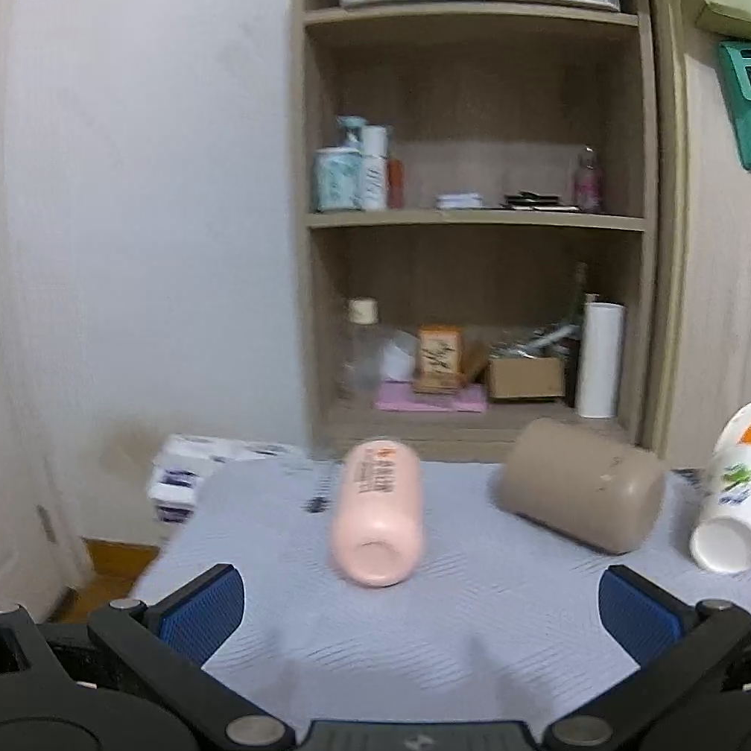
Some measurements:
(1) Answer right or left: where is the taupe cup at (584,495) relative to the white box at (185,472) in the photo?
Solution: right
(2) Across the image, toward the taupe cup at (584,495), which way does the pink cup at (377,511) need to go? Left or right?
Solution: right
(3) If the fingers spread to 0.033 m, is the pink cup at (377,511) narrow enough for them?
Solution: no
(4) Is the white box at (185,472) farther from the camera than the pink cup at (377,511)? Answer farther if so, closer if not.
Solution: farther
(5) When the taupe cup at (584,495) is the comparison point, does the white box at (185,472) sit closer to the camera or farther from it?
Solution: farther
